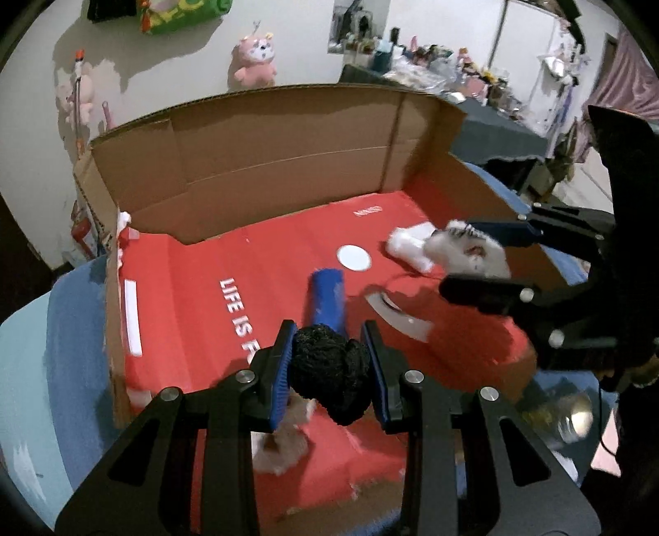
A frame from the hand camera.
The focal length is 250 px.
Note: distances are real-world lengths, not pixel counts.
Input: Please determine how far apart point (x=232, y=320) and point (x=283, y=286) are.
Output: 2.1 inches
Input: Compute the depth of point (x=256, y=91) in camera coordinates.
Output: 5.9 inches
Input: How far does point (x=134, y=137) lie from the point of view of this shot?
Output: 4.9 inches
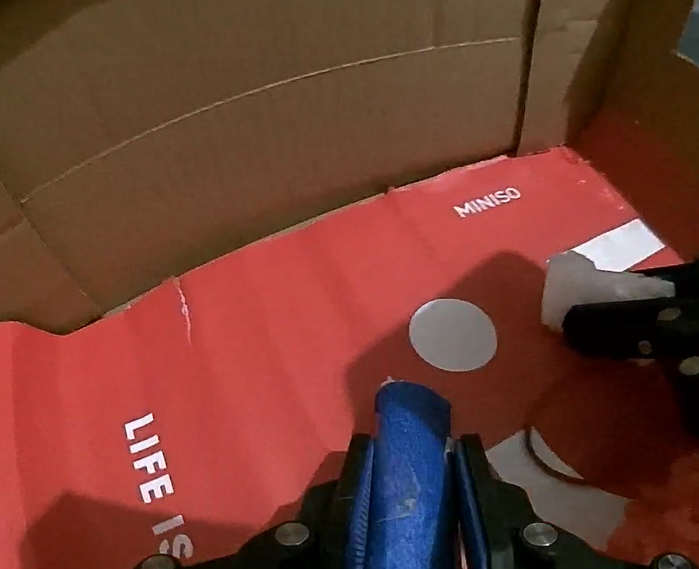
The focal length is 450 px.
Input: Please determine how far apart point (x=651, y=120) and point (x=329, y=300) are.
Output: 7.3 inches
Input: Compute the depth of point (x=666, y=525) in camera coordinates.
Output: 2.7 inches
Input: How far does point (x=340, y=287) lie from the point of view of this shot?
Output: 6.7 inches
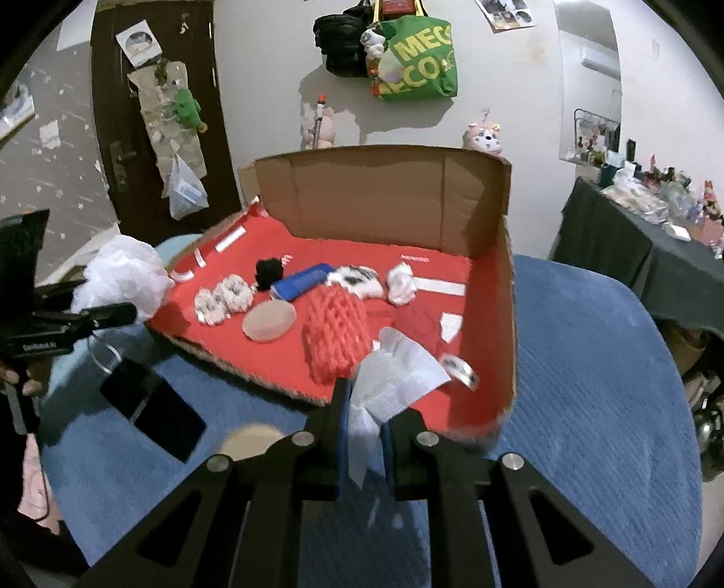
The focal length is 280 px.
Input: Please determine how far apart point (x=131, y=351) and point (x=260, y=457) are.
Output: 12.3 inches
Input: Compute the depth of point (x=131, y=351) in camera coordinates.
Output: 9.9 inches
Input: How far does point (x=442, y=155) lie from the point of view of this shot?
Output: 11.1 inches
